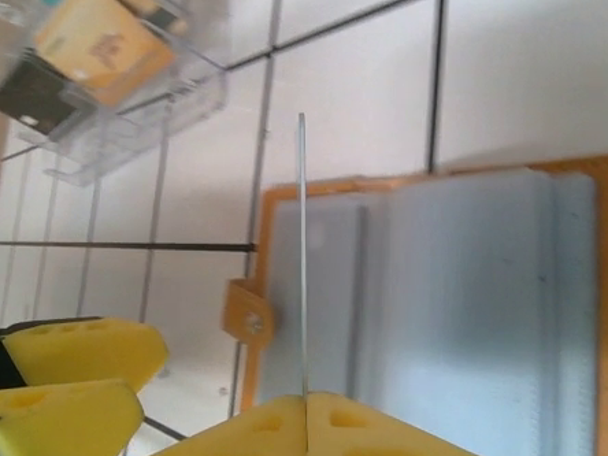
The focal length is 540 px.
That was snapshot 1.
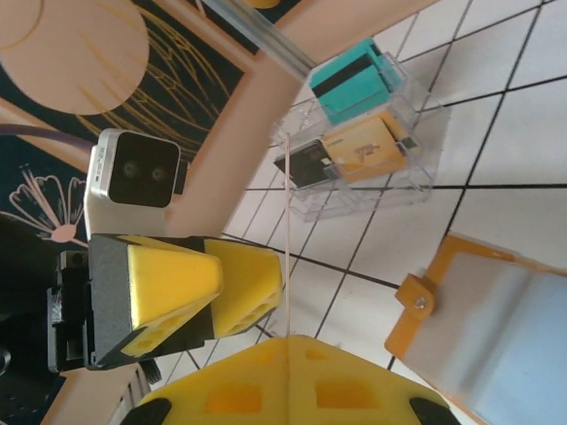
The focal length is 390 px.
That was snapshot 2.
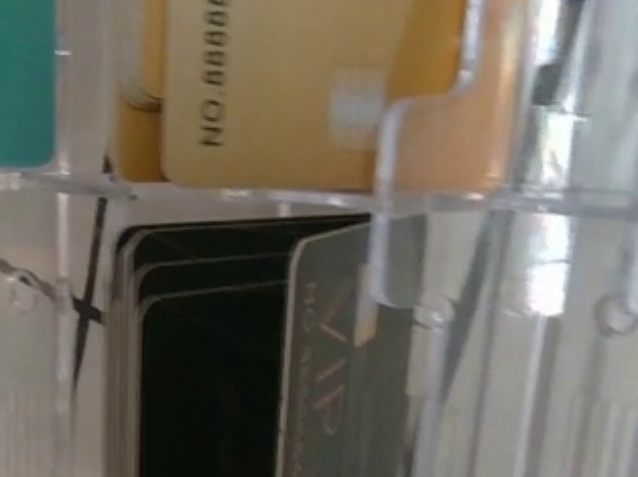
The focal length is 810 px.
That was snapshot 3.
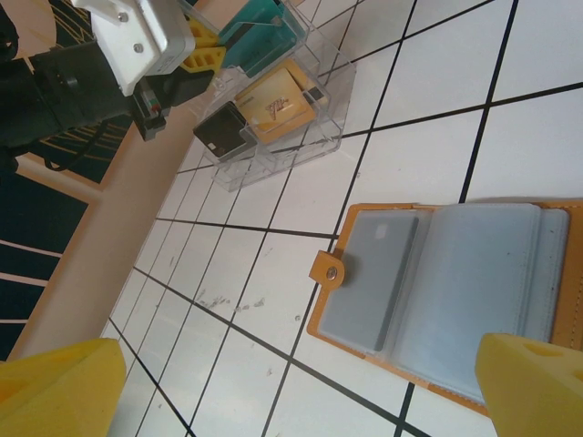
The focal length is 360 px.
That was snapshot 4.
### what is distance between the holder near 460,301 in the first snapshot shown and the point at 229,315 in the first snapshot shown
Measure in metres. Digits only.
0.11

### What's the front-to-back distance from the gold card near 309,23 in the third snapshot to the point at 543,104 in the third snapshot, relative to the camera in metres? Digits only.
0.04

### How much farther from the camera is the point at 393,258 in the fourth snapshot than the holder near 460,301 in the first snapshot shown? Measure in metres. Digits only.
0.06

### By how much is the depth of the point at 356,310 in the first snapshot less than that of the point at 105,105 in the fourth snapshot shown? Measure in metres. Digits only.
0.08

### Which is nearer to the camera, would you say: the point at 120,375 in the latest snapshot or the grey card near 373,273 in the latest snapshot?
point at 120,375 in the latest snapshot

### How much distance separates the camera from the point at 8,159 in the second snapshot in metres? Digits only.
0.64

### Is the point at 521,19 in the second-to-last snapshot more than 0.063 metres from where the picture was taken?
yep

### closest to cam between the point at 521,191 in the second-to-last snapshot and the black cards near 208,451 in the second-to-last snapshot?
black cards near 208,451 in the second-to-last snapshot

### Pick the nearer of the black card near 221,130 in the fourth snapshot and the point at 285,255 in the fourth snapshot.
point at 285,255 in the fourth snapshot

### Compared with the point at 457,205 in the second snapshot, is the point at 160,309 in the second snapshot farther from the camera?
nope

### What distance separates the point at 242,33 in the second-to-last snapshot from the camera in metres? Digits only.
0.10

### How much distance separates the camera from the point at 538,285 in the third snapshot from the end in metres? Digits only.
0.24

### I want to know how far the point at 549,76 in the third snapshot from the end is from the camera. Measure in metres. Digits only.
0.31

